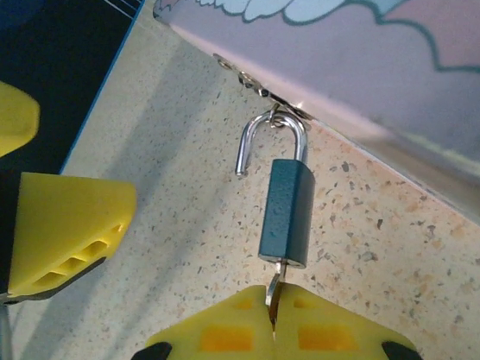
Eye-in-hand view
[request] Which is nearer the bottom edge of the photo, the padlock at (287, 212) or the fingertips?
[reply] The fingertips
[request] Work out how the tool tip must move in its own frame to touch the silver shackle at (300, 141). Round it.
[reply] Right by 1cm, then up by 4cm, then forward by 3cm
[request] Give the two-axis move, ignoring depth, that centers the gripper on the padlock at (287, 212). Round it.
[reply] Right by 0cm, then up by 3cm
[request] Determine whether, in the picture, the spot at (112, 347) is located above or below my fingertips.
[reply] Below
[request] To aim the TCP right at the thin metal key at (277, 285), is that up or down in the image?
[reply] Up
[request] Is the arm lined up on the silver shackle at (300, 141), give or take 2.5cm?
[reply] No
